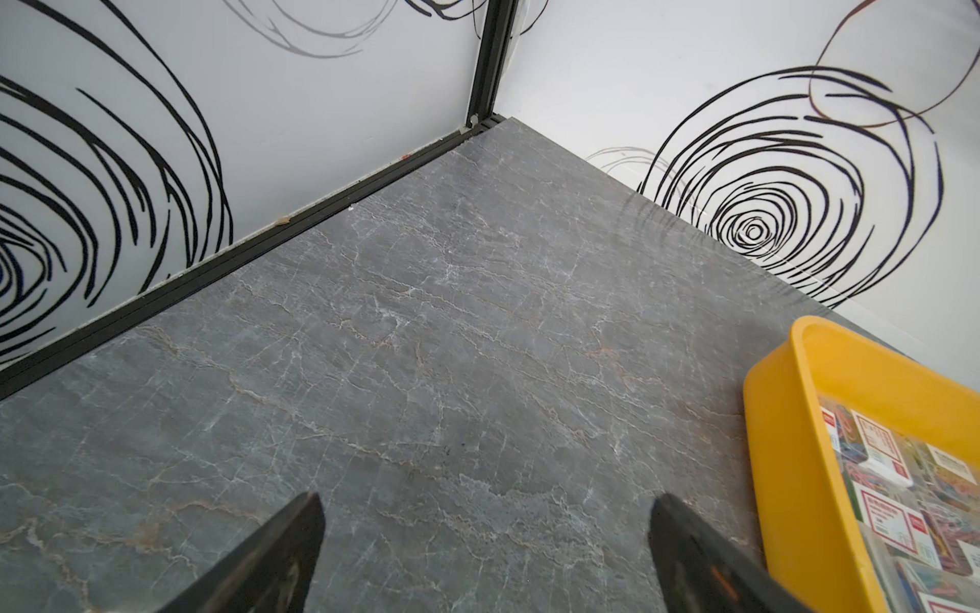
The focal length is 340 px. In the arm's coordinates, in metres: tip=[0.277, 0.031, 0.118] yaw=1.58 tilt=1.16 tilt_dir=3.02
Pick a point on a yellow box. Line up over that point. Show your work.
Yellow box: pixel (818, 560)
Going straight down, the gripper lands at: (425, 550)
Error right in the picture ≈ 0.208 m
Error up in the picture ≈ -0.005 m
Picture right, in the arm's axes = (cos(yaw), sin(yaw)) = (cos(1.58), sin(1.58)) = (-0.009, 1.000)
Picture up, in the arm's axes = (-sin(yaw), cos(yaw)) = (-1.000, -0.009)
Move = error right · picture right + error up · picture up = 0.208 · (-0.009, 1.000) + (-0.005) · (-1.000, -0.009) = (0.003, 0.208) m
Target = tip + move = (0.277, 0.031) + (0.003, 0.208) = (0.280, 0.239) m
Length of the move = √(0.003² + 0.208²) = 0.208 m
Lined up before moving (within 0.02 m)? 0.208 ≥ 0.02, so no
